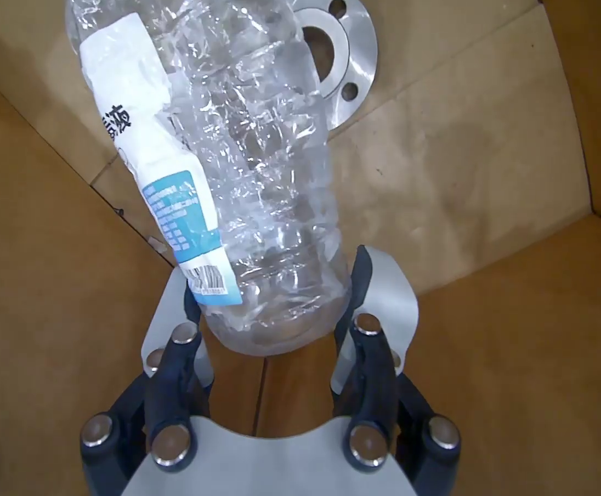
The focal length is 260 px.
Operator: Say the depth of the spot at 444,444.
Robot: About 6.2 centimeters from the camera.
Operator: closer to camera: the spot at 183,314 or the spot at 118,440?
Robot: Going with the spot at 118,440.
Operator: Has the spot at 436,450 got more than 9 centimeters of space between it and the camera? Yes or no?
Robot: No.
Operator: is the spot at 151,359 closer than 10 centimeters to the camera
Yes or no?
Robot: Yes.
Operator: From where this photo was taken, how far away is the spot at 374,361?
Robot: Maybe 7.3 centimeters.
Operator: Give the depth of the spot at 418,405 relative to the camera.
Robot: Estimated at 7.1 centimeters.
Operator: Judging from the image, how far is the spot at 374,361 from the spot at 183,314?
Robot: roughly 6.2 centimeters
